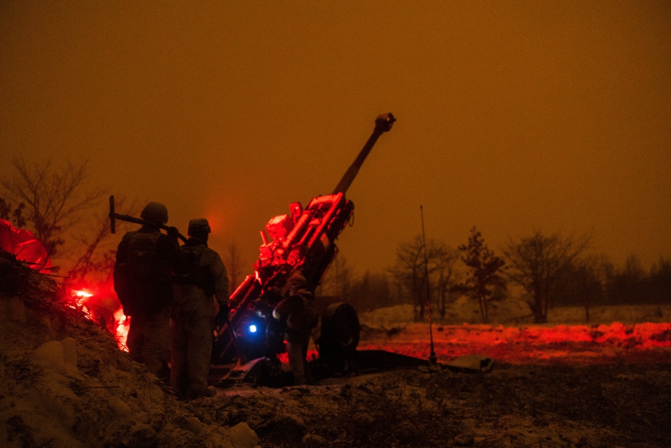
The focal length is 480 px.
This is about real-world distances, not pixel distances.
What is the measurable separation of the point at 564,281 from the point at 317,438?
138 ft

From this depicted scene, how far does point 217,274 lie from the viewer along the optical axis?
230 inches

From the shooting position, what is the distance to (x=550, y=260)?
33.1 m

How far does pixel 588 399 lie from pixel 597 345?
8.56 metres

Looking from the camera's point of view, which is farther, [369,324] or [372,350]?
[369,324]

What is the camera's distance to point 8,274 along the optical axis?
8.64 feet

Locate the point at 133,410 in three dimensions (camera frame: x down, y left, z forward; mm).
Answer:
(970, 1052, 2486)

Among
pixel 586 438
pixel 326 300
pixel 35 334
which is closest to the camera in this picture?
pixel 35 334

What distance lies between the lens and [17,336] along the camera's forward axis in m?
2.52

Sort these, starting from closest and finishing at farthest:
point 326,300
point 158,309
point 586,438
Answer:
1. point 586,438
2. point 158,309
3. point 326,300

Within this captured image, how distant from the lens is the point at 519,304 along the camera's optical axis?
46469 millimetres

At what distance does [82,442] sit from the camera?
6.78 feet

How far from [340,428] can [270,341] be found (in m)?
3.04

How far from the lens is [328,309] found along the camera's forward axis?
816 centimetres

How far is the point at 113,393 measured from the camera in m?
2.51

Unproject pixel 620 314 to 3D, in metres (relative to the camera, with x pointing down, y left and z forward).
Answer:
(5.98, -18.94, 31.81)

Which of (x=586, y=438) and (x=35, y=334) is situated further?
(x=586, y=438)

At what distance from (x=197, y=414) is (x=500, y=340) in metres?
14.6

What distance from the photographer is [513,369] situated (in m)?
8.43

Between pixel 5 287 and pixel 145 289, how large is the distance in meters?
2.47

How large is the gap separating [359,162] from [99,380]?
26.0 feet

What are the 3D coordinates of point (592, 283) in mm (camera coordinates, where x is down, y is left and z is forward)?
(4552, -19837, 36875)

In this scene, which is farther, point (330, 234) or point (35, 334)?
point (330, 234)
